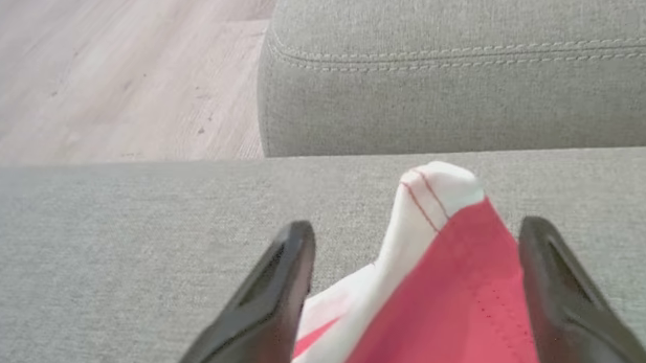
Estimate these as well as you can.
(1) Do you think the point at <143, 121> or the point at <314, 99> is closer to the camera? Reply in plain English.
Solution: The point at <314, 99> is closer.
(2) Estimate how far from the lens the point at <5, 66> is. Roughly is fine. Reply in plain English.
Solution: Close to 49 inches.
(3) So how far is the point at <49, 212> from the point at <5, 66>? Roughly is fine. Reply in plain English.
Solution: My estimate is 47 inches.
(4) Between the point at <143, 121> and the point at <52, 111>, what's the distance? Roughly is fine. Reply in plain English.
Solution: About 9 inches.
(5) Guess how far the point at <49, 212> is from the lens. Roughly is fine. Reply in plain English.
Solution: I'd say 9 inches.
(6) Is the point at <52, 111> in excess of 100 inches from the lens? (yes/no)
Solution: No
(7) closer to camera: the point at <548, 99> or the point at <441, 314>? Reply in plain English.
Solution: the point at <441, 314>
